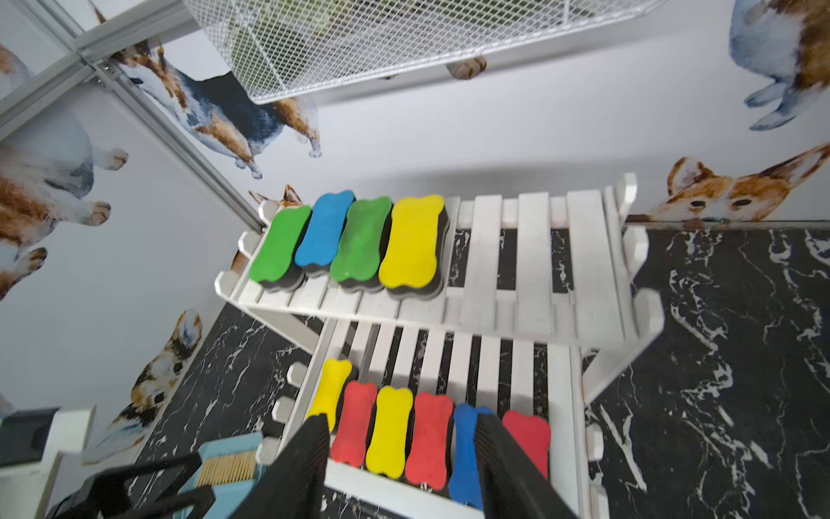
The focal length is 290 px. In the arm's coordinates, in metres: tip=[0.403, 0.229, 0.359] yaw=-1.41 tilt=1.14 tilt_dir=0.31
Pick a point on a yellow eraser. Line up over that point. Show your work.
Yellow eraser: at (387, 449)
Spot straight below the gripper: (490, 484)
Error right in the picture: about -0.077 m
Error up in the picture: about 0.019 m
Picture right, in the arm's axes = (cos(yaw), sin(yaw)) = (cos(-1.41), sin(-1.41)) = (0.160, -0.987)
Picture up, in the arm's axes = (-sin(yaw), cos(yaw)) = (0.987, 0.160)
Move = error right * picture right + error up * picture up = -0.077 * (0.160, -0.987) + 0.019 * (0.987, 0.160) = (0.006, 0.079) m
Goal = tip + move = (0.403, 0.229) + (0.006, 0.079) = (0.409, 0.308) m
Distance to move = sqrt(0.006^2 + 0.079^2) = 0.079 m
Lined up to begin with (within 0.02 m)? 0.079 >= 0.02, so no
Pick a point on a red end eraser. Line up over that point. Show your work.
Red end eraser: at (361, 393)
Spot straight below the gripper: (490, 484)
Error right in the picture: about -0.108 m
Error up in the picture: about 0.066 m
Picture right, in the arm's axes = (cos(yaw), sin(yaw)) = (cos(-1.41), sin(-1.41)) = (0.160, -0.987)
Picture up, in the arm's axes = (-sin(yaw), cos(yaw)) = (0.987, 0.160)
Move = error right * picture right + error up * picture up = -0.108 * (0.160, -0.987) + 0.066 * (0.987, 0.160) = (0.048, 0.117) m
Goal = tip + move = (0.403, 0.229) + (0.048, 0.117) = (0.451, 0.346) m
Distance to move = sqrt(0.048^2 + 0.117^2) = 0.126 m
Lined up to begin with (within 0.02 m)? 0.126 >= 0.02, so no
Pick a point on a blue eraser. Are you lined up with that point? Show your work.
Blue eraser: at (321, 242)
Spot straight below the gripper: (490, 484)
Error right in the picture: about -0.080 m
Error up in the picture: about 0.130 m
Picture right, in the arm's axes = (cos(yaw), sin(yaw)) = (cos(-1.41), sin(-1.41)) = (0.160, -0.987)
Picture up, in the arm's axes = (-sin(yaw), cos(yaw)) = (0.987, 0.160)
Move = error right * picture right + error up * picture up = -0.080 * (0.160, -0.987) + 0.130 * (0.987, 0.160) = (0.116, 0.100) m
Goal = tip + move = (0.403, 0.229) + (0.116, 0.100) = (0.519, 0.329) m
Distance to move = sqrt(0.116^2 + 0.100^2) = 0.153 m
Lined up (within 0.02 m)? 0.153 >= 0.02, so no
